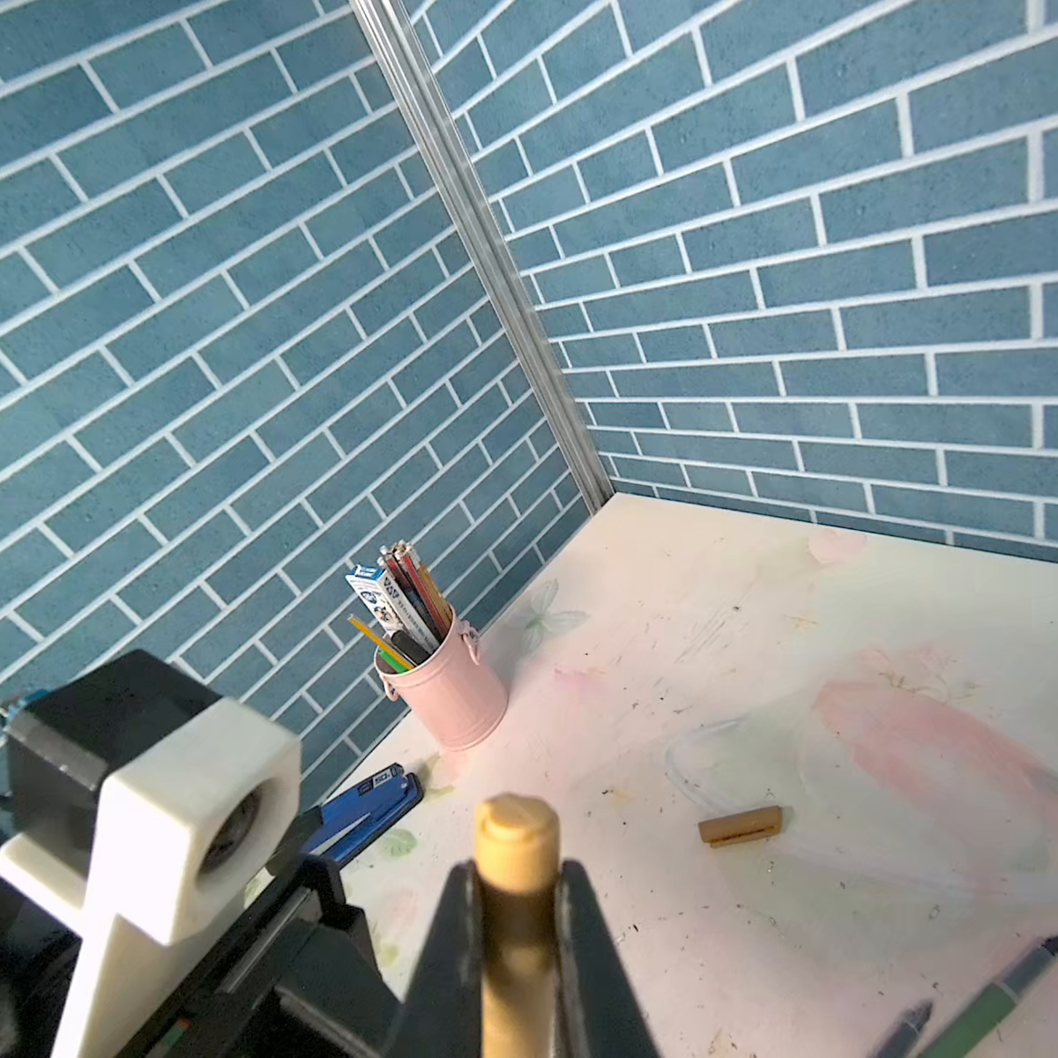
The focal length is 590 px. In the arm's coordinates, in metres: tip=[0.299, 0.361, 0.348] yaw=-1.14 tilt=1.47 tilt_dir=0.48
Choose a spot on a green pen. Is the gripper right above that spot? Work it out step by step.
Green pen: pixel (986, 1011)
Going straight down, the gripper lands at: (507, 888)
Error right in the picture ≈ 0.106 m
Error up in the picture ≈ 0.083 m, ignoring height (the point only appears below the landing spot because of the viewpoint)
Picture right, in the arm's axes = (cos(yaw), sin(yaw)) = (cos(-1.14), sin(-1.14)) = (0.418, -0.909)
Picture up, in the arm's axes = (-sin(yaw), cos(yaw)) = (0.909, 0.418)
Move = error right · picture right + error up · picture up = 0.106 · (0.418, -0.909) + 0.083 · (0.909, 0.418) = (0.120, -0.062) m
Goal = tip + move = (0.299, 0.361) + (0.120, -0.062) = (0.419, 0.299) m
Length of the move = √(0.120² + (-0.062)²) = 0.135 m
Lined up (within 0.02 m)? 0.135 ≥ 0.02, so no
